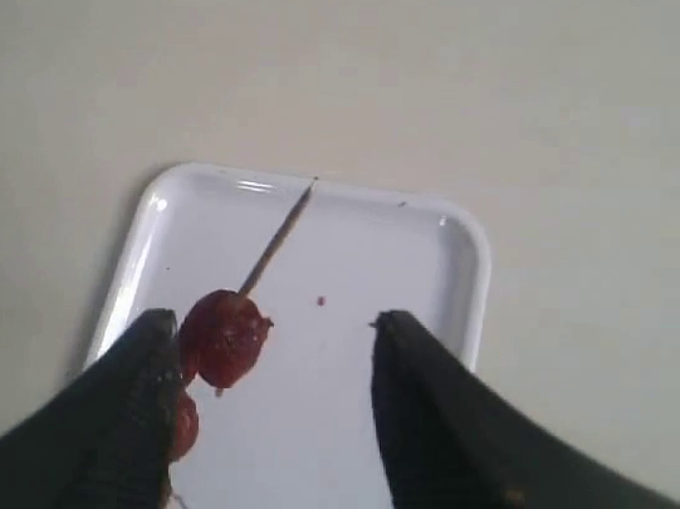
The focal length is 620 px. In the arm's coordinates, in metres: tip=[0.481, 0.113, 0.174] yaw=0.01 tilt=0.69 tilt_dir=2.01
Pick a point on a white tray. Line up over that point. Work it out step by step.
White tray: at (287, 439)
Going straight down, the gripper lands at: (398, 352)
Gap right in the picture ≈ -0.055 m
Gap up in the picture ≈ -0.042 m
Picture right, in the arm's axes = (cos(yaw), sin(yaw)) = (cos(0.01), sin(0.01)) = (1.000, 0.010)
Picture up, in the arm's axes = (-sin(yaw), cos(yaw)) = (-0.010, 1.000)
Move = gap right * picture right + gap up * picture up = -0.055 * (1.000, 0.010) + (-0.042) * (-0.010, 1.000) = (-0.055, -0.043) m
Target = tip + move = (0.481, 0.113) + (-0.055, -0.043) = (0.426, 0.070) m
Distance to move = sqrt((-0.055)^2 + (-0.043)^2) = 0.070 m
Lined up already (within 0.02 m)? 0.070 >= 0.02, so no
